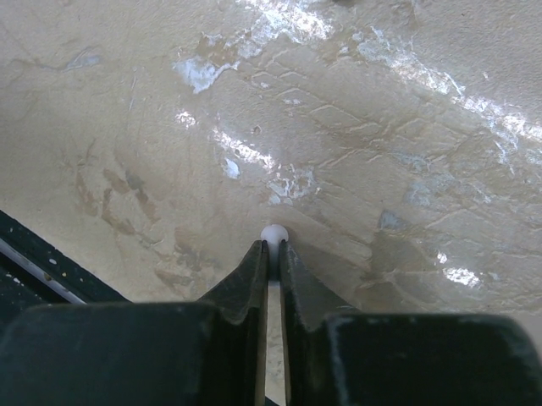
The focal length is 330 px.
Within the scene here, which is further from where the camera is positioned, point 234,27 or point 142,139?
point 142,139

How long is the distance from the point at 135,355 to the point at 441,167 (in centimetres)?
13.2

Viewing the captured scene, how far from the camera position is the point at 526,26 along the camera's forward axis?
0.11 meters

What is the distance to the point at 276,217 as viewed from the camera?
6.29 inches

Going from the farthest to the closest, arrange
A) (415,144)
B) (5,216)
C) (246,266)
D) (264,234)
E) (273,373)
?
(5,216), (273,373), (264,234), (415,144), (246,266)

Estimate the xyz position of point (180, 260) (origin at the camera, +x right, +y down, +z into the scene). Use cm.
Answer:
(-5.4, 2.9, 18.4)

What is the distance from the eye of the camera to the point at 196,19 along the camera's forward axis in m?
0.15

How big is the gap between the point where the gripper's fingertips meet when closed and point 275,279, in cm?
1.5

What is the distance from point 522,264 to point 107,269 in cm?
21.5

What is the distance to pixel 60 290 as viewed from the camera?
0.728 ft

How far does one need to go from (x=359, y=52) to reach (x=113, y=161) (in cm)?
13.9

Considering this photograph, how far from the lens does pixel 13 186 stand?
0.703 feet

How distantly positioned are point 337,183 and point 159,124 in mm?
95

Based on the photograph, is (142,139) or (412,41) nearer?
(412,41)

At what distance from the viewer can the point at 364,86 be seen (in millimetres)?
135

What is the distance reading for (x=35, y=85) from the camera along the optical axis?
0.621 feet

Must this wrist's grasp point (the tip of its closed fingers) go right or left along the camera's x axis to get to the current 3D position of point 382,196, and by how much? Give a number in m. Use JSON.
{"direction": "right", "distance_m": 0.046}

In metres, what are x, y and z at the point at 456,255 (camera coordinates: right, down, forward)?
(0.074, 0.020, 0.138)

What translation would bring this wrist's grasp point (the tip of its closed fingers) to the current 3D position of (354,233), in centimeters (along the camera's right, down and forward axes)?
(3.6, -0.6, 0.0)

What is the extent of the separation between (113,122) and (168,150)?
0.121 ft

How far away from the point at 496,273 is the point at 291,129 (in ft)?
0.34

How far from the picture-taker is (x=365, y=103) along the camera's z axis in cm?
13.6

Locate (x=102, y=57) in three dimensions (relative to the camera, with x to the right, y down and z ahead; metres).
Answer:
(-0.091, -0.078, 0.171)

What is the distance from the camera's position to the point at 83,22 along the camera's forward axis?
0.558 ft

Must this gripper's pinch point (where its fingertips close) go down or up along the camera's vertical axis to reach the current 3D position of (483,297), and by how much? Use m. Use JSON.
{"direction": "down", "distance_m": 0.019}

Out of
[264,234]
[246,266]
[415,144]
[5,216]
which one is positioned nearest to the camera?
[246,266]

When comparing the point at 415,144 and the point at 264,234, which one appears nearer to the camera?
the point at 415,144
